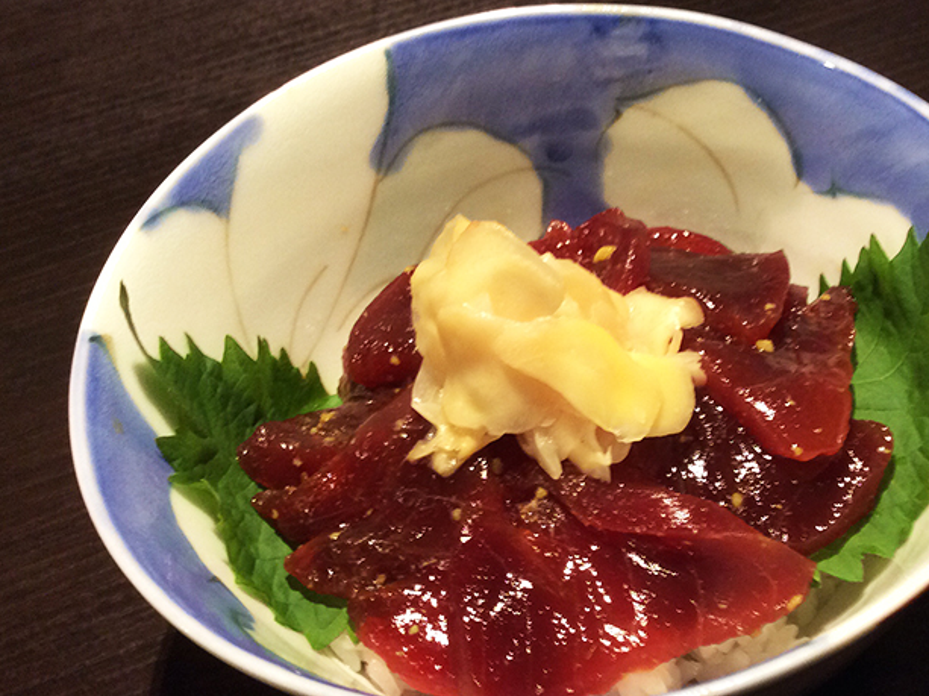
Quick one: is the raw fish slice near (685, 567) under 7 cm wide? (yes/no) yes
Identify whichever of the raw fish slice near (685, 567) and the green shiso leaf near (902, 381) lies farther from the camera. The green shiso leaf is the farther one.
